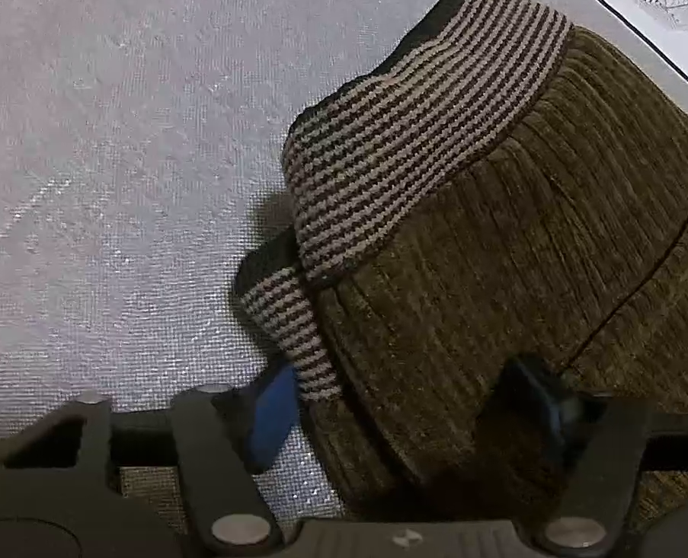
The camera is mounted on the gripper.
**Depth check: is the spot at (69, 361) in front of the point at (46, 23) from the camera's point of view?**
yep

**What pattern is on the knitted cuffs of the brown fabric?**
The cuffs have narrow light and dark stripes.

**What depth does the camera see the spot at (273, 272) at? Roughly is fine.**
15cm

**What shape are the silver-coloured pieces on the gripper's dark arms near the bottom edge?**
They look like rounded ovals.

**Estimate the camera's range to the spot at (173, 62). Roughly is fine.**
19cm

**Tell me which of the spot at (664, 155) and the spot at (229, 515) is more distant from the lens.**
the spot at (664, 155)

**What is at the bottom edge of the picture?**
It is a dark gripper with two jaws.

